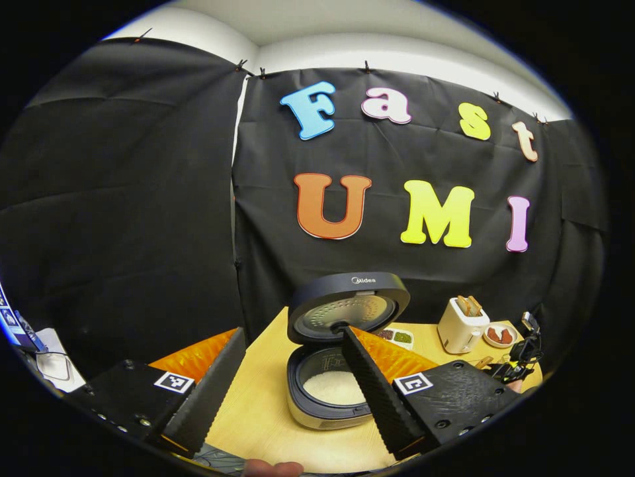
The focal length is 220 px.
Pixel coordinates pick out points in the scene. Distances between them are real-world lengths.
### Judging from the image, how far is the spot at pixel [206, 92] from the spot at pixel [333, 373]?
115.1 centimetres

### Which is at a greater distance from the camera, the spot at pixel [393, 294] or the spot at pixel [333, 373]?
The spot at pixel [333, 373]

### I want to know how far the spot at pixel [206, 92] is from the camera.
55.9 centimetres

